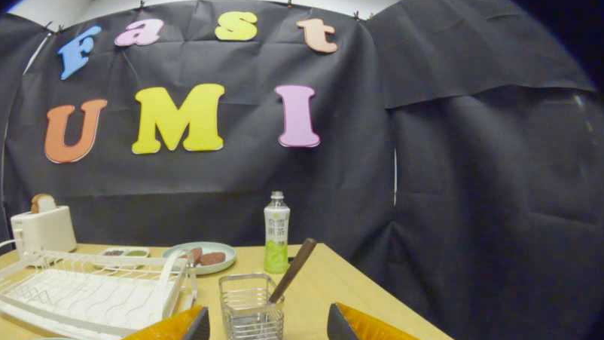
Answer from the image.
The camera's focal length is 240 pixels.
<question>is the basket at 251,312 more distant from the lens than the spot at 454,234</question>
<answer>No</answer>
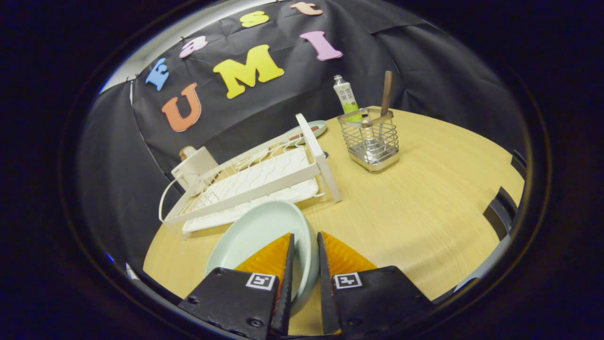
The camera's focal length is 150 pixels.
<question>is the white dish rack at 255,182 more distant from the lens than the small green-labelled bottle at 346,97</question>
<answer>No</answer>
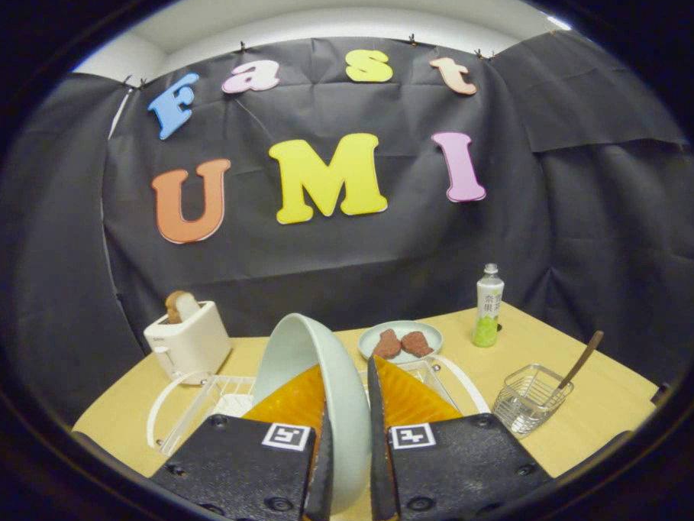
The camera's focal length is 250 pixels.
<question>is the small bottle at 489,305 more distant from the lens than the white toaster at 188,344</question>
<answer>Yes</answer>
